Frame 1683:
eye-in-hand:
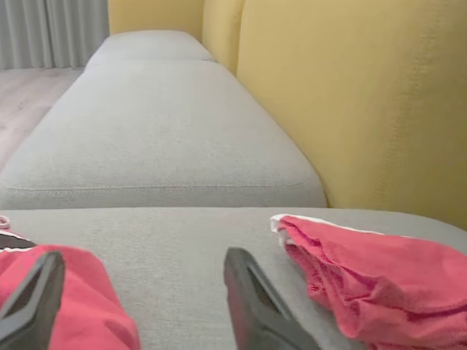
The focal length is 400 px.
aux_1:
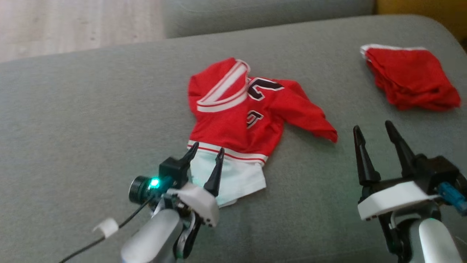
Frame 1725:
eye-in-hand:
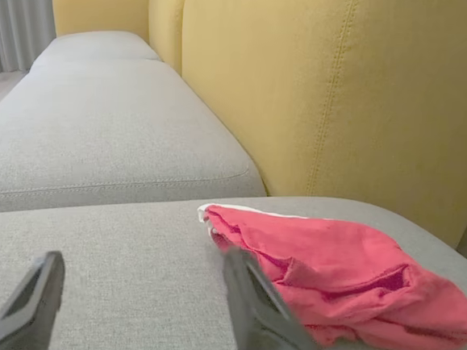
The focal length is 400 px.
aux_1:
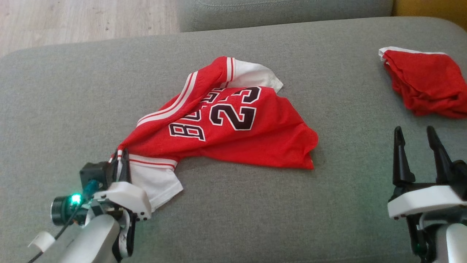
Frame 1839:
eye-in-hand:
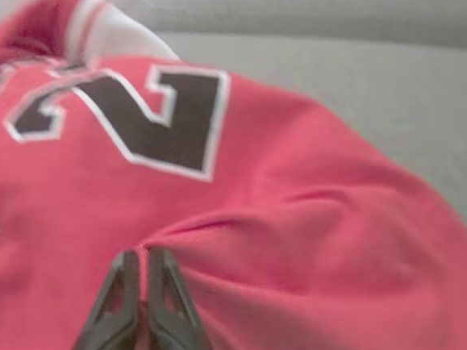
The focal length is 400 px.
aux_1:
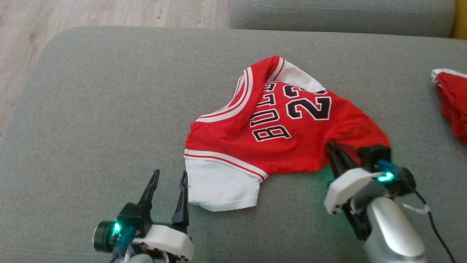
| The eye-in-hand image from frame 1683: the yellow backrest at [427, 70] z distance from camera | 56.1 cm |
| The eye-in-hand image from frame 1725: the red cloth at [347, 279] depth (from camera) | 27.1 cm |
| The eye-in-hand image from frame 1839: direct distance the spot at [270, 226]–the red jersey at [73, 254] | 6.1 cm |
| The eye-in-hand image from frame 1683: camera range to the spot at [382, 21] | 61.5 cm |
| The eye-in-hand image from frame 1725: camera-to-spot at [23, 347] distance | 6.8 cm |
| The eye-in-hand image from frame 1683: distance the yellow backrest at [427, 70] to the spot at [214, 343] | 44.8 cm |
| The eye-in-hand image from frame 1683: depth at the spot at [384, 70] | 60.4 cm |
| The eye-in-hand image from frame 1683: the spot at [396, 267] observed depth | 32.8 cm |
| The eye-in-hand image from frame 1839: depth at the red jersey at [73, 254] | 11.7 cm |
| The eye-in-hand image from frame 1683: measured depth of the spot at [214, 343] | 26.8 cm |
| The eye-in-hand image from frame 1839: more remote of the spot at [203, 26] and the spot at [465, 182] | the spot at [203, 26] |
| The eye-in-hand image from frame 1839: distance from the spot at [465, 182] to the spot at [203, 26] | 35.5 cm |
